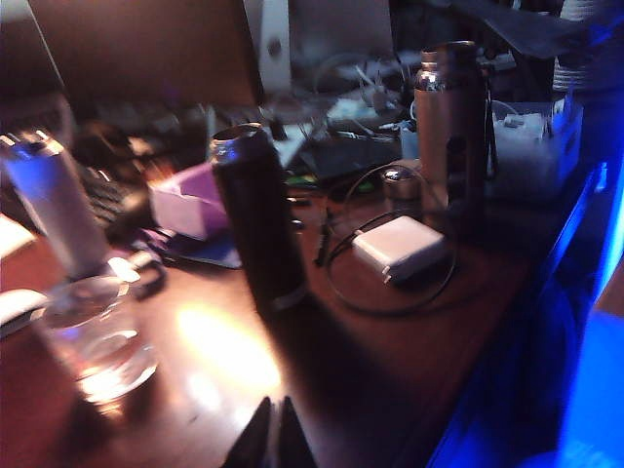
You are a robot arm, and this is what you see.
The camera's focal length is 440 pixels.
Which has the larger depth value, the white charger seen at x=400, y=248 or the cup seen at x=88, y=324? white charger
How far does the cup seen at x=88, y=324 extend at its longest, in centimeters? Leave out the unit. 11.7
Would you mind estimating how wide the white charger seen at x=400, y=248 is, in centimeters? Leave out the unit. 8.8
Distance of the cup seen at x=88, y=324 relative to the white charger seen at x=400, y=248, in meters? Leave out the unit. 0.314
